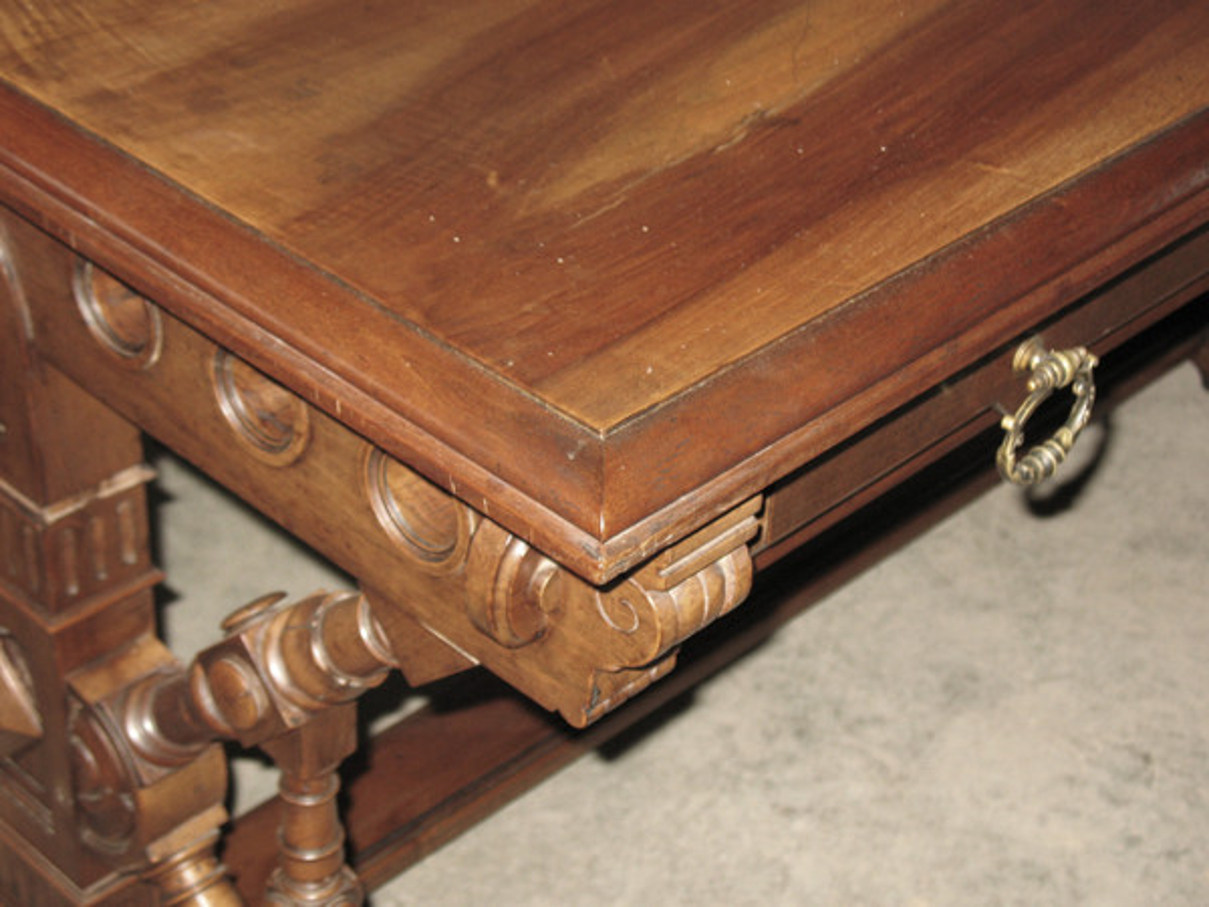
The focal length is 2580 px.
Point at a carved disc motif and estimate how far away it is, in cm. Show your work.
Pixel: (418, 514)
Endpoints: (367, 456), (462, 561)
Apparent size = √((462 − 367)² + (561 − 456)²) = 142 px
True size ≈ 6.5 cm
Depth = focal length × true size / apparent size = 2580 × 6.5 / 142 = 118.1 cm
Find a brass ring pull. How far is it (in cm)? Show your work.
Pixel: (1038, 392)
Endpoints: (1022, 484), (1066, 349)
Apparent size = √((1066 − 1022)² + (484 − 349)²) = 142 px
True size ≈ 6.8 cm
Depth = focal length × true size / apparent size = 2580 × 6.8 / 142 = 123.5 cm
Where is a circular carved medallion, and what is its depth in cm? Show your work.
Pixel: (260, 412)
Endpoints: (214, 357), (299, 456)
Apparent size = √((299 − 214)² + (456 − 357)²) = 130 px
True size ≈ 6.3 cm
Depth = focal length × true size / apparent size = 2580 × 6.3 / 130 = 125.0 cm
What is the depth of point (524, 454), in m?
1.038
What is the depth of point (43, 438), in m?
1.405
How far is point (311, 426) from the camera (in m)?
1.201
